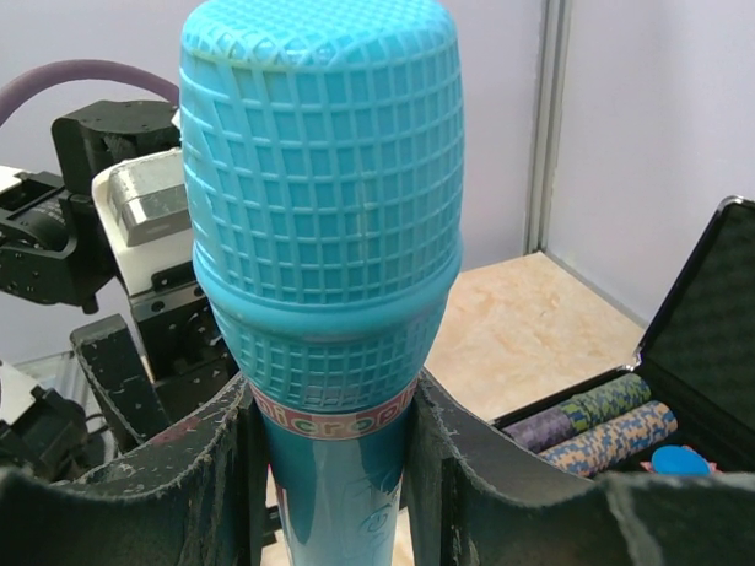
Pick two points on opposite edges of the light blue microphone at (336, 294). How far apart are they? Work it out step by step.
Real span ≈ 3.6 cm
Endpoints: (206, 294), (446, 294)
Span in the image = 446 - 206 = 240 px
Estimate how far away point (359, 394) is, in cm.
8.9
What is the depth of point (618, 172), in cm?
74.8
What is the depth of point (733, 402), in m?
0.536
